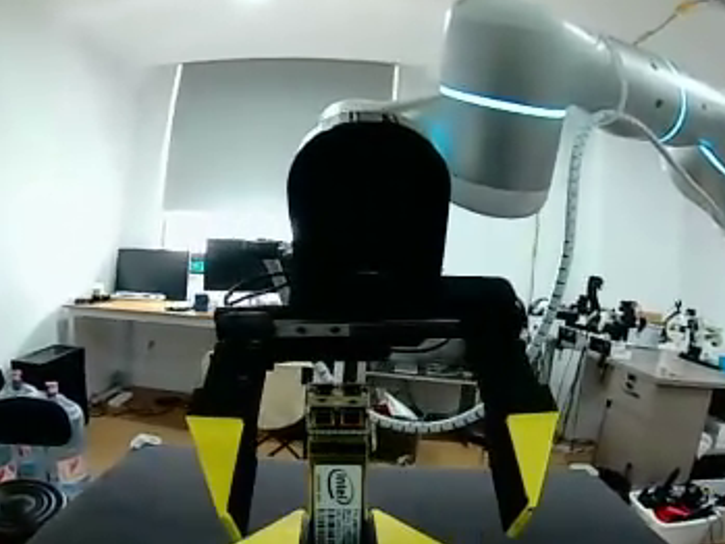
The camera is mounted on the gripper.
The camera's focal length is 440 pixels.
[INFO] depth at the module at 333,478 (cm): 9.1
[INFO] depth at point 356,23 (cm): 246.5
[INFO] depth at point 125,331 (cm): 298.7
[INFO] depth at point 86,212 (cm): 252.8
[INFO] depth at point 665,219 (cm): 285.8
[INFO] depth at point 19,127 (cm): 179.3
